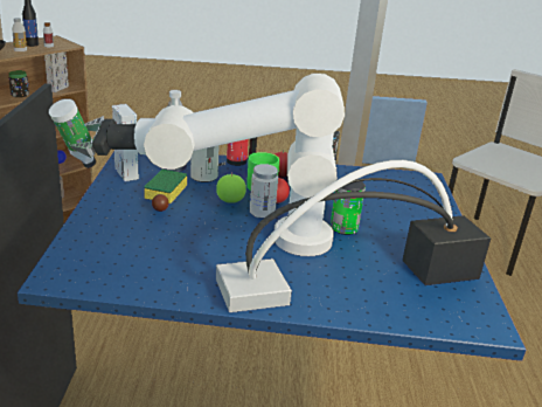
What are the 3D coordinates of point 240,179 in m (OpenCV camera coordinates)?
(-0.078, -0.060, 1.527)

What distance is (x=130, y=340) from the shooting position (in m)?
2.42

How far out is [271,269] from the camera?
4.067ft

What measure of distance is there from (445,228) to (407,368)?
4.224 feet

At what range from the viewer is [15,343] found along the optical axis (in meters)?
1.65

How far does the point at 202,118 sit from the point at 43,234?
2.717ft

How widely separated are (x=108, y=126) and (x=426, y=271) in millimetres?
729

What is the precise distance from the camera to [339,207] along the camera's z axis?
1428 mm

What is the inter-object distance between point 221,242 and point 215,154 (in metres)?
0.32

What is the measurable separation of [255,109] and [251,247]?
275mm

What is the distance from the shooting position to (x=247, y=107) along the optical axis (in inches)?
48.34

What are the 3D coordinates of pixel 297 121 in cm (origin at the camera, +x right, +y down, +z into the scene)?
(5.1, -16.4, 122.1)

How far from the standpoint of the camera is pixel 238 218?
1.49 m

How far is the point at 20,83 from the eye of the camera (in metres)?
2.52

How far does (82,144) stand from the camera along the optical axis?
1.27 m

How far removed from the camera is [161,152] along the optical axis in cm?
121.4

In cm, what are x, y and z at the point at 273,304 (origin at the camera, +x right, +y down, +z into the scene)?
(0.4, 19.4, 118.9)
